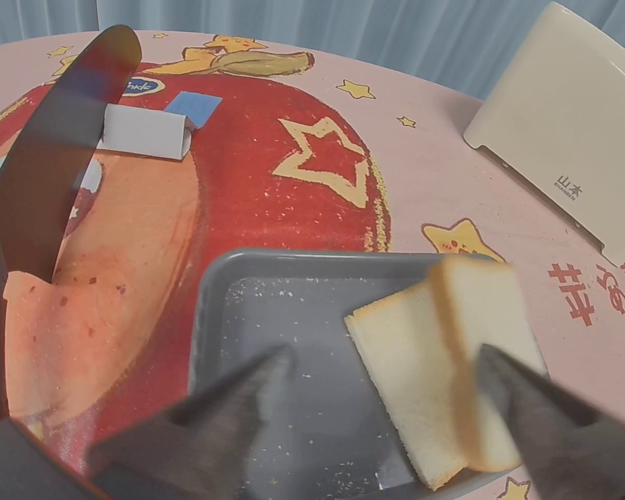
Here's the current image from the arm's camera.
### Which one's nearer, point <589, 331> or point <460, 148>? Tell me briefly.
Weighing point <589, 331> against point <460, 148> for camera distance, the nearer is point <589, 331>.

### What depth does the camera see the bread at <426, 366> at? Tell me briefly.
From the viewpoint of this photo, the bread at <426, 366> is 9.7 cm away.

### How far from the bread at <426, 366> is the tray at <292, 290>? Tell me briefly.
The distance from the tray at <292, 290> to the bread at <426, 366> is 6.4 cm.

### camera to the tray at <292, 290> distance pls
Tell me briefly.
The distance from the camera to the tray at <292, 290> is 12.1 cm.

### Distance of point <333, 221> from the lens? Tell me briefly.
Point <333, 221> sits 15.2 cm from the camera.

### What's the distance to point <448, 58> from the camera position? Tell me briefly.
Along the camera's viewing axis, point <448, 58> is 66.9 cm out.

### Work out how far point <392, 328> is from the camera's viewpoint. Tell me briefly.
From the lens, point <392, 328> is about 10.7 cm away.

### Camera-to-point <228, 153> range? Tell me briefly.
Point <228, 153> has a depth from the camera of 17.0 cm.

